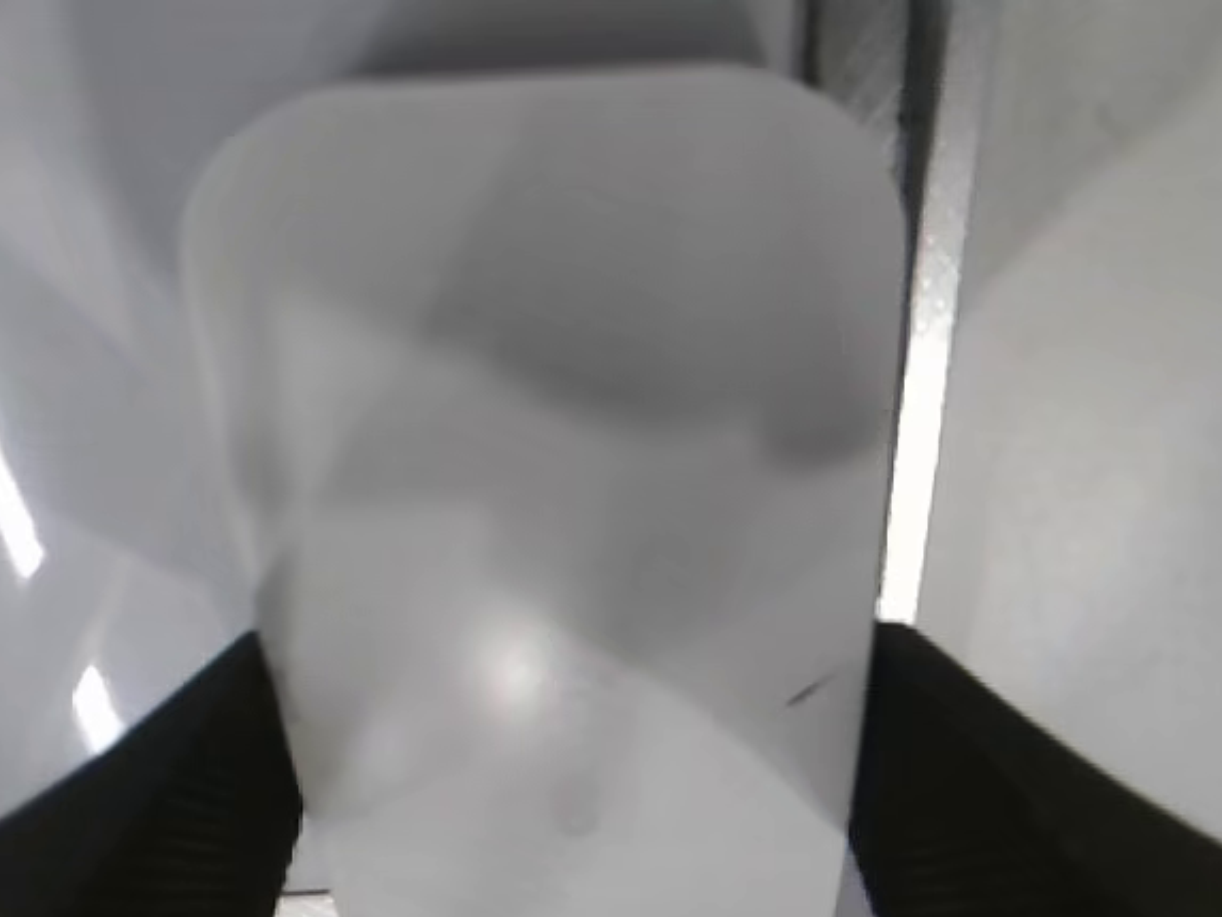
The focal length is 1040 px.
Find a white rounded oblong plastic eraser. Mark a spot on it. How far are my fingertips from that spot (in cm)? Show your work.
Where the fingertips would meet: at (570, 692), depth ≈ 12.1 cm
White rounded oblong plastic eraser: at (549, 340), depth ≈ 9.0 cm
Forward = object depth - fingertip depth = 9.0 - 12.1 = -3.1 cm
Right of the fingertips ≈ -0.2 cm
Down from the fingertips ≈ -3.7 cm
Total distance = √(forward² + right² + down²) = √((-3.1)² + (-0.2)² + (-3.7)²) = 4.8 cm
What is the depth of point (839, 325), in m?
0.090
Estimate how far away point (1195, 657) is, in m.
0.166
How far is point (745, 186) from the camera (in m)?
0.085
